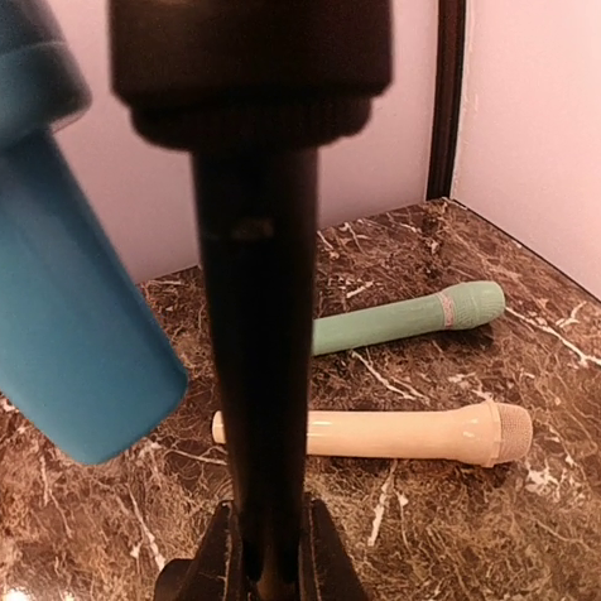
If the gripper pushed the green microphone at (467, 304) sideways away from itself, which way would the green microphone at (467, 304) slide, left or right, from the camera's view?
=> Right.
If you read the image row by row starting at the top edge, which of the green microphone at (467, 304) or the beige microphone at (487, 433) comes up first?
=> The green microphone.
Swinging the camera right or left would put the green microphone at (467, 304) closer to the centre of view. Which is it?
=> Right.
